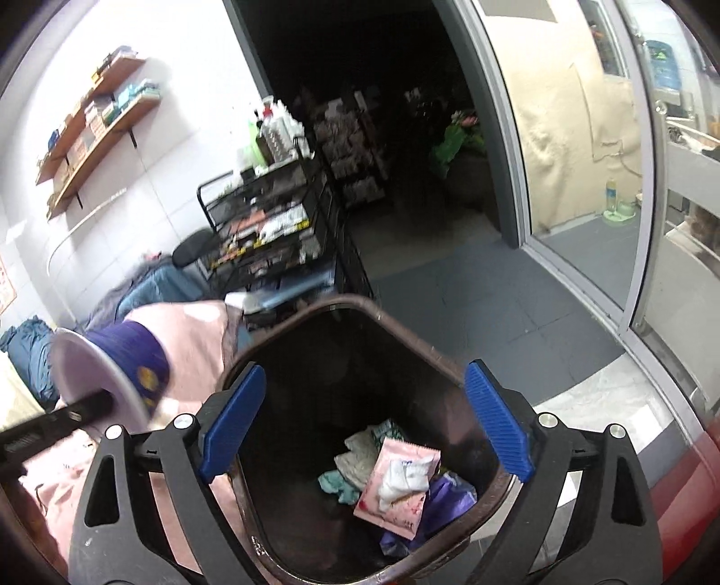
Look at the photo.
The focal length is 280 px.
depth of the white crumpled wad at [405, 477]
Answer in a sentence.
I'd say 30.3 cm.
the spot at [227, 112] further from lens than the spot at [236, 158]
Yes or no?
Yes.
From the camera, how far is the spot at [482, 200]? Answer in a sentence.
It's about 194.6 cm away.
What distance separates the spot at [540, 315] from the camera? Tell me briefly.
Depth: 98.5 cm.
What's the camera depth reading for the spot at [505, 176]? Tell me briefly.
Somewhere near 120.5 cm.
